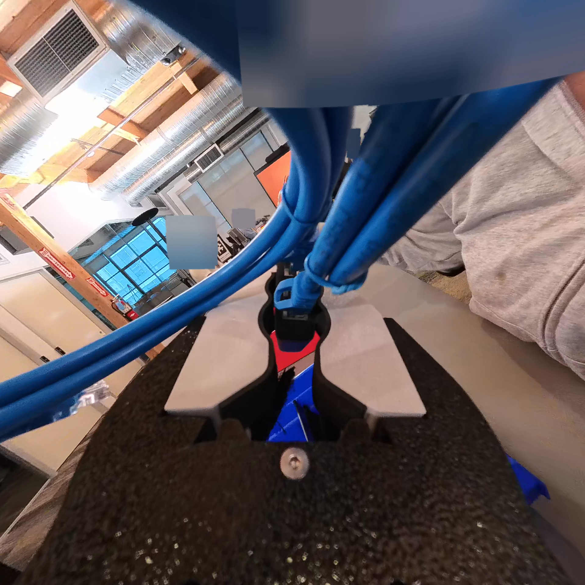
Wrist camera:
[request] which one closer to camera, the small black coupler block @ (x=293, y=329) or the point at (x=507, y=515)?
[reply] point at (x=507, y=515)
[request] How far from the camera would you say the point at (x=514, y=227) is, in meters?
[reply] 0.231
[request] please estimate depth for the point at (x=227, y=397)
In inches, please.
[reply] 2.6
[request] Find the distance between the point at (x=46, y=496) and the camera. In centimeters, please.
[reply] 259.2
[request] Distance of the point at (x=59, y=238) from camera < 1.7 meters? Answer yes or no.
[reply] no
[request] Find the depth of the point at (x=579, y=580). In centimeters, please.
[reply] 16.5
